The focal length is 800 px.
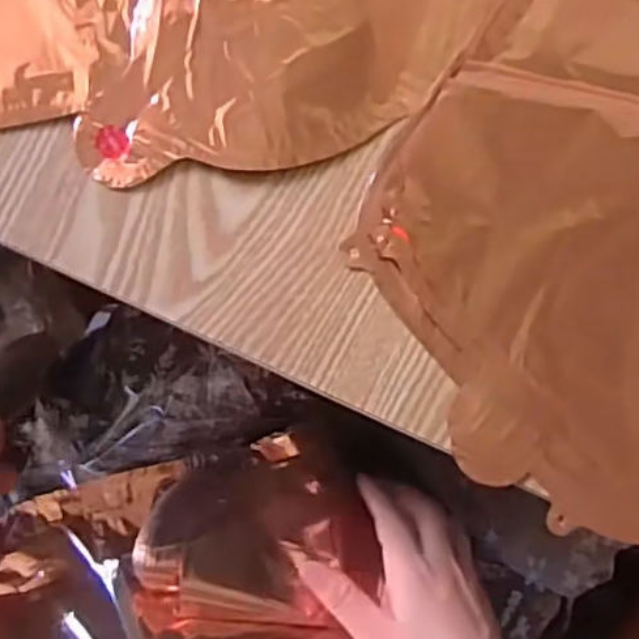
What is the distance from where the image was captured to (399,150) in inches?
14.72

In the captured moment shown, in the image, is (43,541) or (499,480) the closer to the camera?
(499,480)

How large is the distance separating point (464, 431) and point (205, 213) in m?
0.153

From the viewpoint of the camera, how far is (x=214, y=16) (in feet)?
1.188

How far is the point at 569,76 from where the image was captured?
390 millimetres

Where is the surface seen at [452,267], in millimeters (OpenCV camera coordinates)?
(60, -23, 373)

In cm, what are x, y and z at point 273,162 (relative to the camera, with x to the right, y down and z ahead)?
(-2.1, -7.0, 36.5)

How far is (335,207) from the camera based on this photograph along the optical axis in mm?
370

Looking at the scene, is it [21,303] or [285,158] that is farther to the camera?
[21,303]

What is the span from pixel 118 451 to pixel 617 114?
0.324m

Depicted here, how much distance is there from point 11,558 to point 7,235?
0.196 m

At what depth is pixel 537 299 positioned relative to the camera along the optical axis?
14.87 inches

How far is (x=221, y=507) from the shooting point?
0.457 metres

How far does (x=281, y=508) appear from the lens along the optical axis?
470mm

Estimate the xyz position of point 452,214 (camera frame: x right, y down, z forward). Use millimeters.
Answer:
(60, -47, 373)

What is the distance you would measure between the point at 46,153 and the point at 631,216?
268mm

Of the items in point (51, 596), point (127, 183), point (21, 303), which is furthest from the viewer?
point (21, 303)

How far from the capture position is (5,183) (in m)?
0.349

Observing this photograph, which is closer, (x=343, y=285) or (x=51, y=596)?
(x=343, y=285)

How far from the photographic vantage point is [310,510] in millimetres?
476

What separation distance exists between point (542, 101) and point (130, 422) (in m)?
0.287

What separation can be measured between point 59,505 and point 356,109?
11.06 inches

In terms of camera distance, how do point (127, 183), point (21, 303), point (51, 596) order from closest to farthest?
point (127, 183)
point (51, 596)
point (21, 303)
